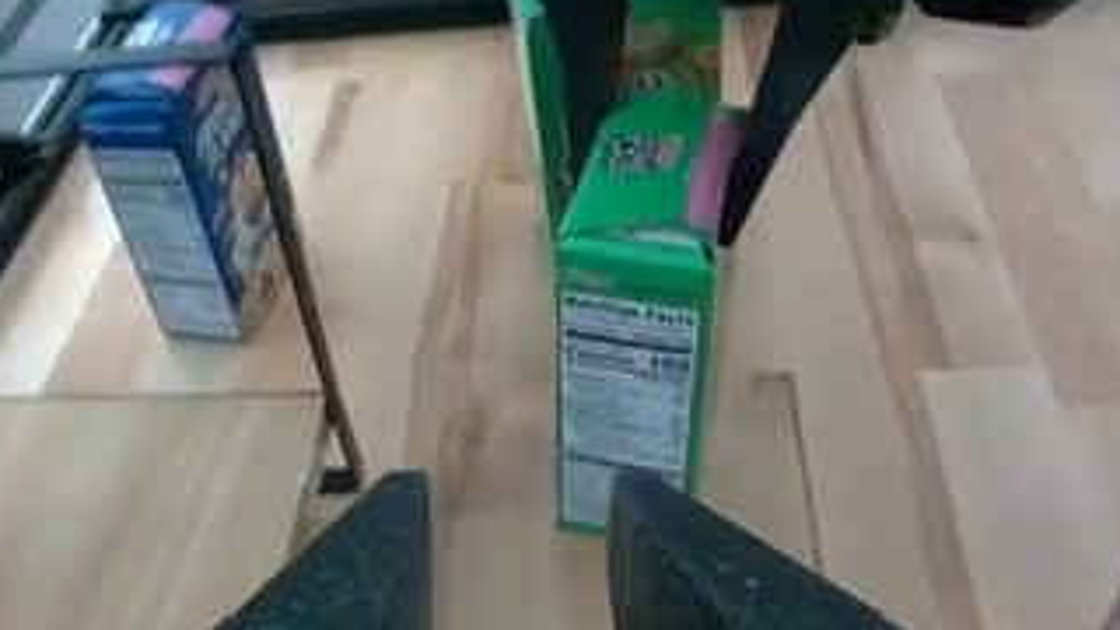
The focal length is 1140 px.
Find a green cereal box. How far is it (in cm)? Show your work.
Position in the image: (638, 253)
Edge pixels: (559, 301), (716, 317)
Size in the image = √((716 - 559)² + (317 - 301)²) = 158 px
True size ≈ 3.9 cm
Depth = focal length · true size / size in the image = 1140 · 3.9 / 158 = 28.1 cm
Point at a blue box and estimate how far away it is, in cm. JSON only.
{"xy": [166, 117], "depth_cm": 40.9}
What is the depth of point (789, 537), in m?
0.372
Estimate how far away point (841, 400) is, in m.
0.409
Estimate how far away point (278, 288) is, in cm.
49.9
